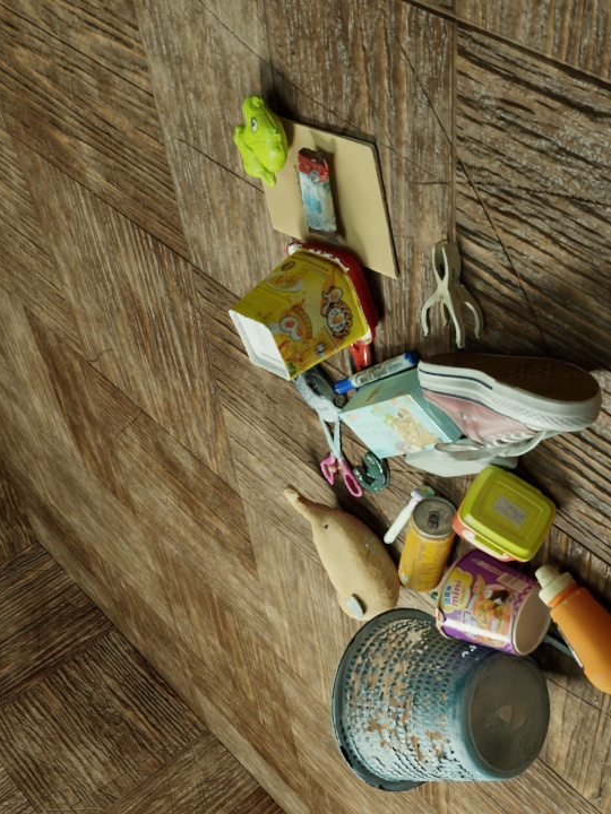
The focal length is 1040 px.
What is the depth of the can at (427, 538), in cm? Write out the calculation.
Endpoints: (441, 497), (413, 590)
Real span ≈ 12.0 cm
Span in pixels = √((441 - 413)² + (590 - 497)²) = 97 px
Depth = focal length × real span / span in pixels = 1040 × 12.0 / 97 = 128.7 cm
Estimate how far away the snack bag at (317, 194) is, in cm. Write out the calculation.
Endpoints: (310, 149), (323, 237)
Real span ≈ 9.1 cm
Span in pixels = √((323 - 310)² + (237 - 149)²) = 89 px
Depth = focal length × real span / span in pixels = 1040 × 9.1 / 89 = 106.3 cm
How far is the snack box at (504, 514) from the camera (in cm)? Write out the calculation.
Endpoints: (466, 493), (546, 538)
Real span ≈ 9.5 cm
Span in pixels = √((546 - 466)² + (538 - 493)²) = 92 px
Depth = focal length × real span / span in pixels = 1040 × 9.5 / 92 = 107.4 cm
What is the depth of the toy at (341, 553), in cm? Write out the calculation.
Endpoints: (293, 487), (359, 621)
Real span ≈ 20.8 cm
Span in pixels = √((359 - 293)² + (621 - 487)²) = 149 px
Depth = focal length × real span / span in pixels = 1040 × 20.8 / 149 = 145.2 cm
